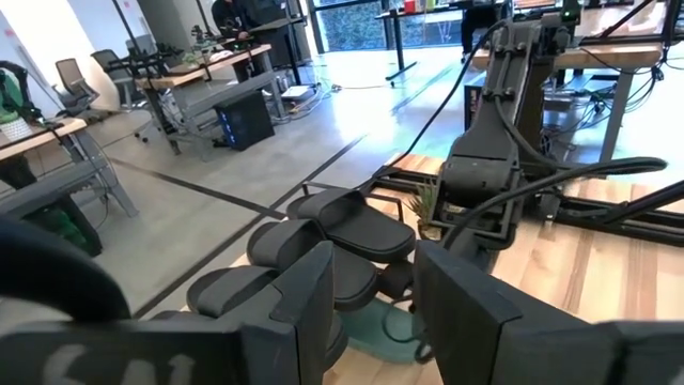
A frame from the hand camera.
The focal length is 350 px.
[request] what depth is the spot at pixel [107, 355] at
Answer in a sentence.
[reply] From the viewpoint of this photo, the spot at pixel [107, 355] is 3 cm away.
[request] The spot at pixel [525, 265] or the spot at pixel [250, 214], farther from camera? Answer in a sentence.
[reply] Measured from the camera, the farther of the spot at pixel [525, 265] and the spot at pixel [250, 214] is the spot at pixel [250, 214].
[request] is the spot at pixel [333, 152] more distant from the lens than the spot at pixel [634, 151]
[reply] Yes.
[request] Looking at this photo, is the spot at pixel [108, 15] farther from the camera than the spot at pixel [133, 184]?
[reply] Yes.
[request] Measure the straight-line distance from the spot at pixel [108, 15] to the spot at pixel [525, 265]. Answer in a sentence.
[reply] The spot at pixel [108, 15] and the spot at pixel [525, 265] are 598 cm apart.
